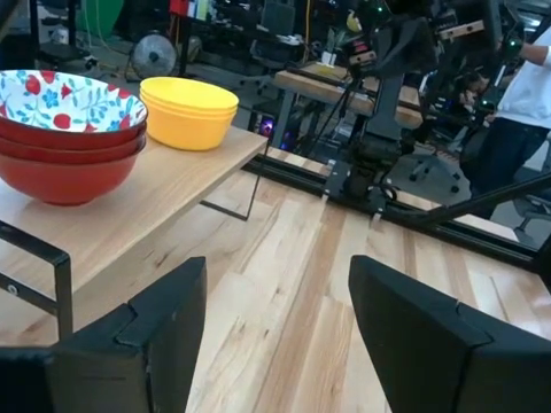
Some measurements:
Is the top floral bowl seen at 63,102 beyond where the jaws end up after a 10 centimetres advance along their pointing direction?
Yes.
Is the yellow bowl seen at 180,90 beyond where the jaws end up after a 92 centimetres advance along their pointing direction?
No.
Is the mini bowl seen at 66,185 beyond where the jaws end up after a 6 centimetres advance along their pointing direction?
Yes.
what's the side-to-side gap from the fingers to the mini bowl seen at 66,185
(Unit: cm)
Approximately 13.7 centimetres to the left.
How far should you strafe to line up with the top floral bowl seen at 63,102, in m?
Roughly 0.170 metres to the left for the top floral bowl seen at 63,102.
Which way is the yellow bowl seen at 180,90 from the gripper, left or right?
Left for the yellow bowl seen at 180,90.
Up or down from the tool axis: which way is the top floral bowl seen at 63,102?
For pointing at the top floral bowl seen at 63,102, the required vertical shift in the tool frame is up.
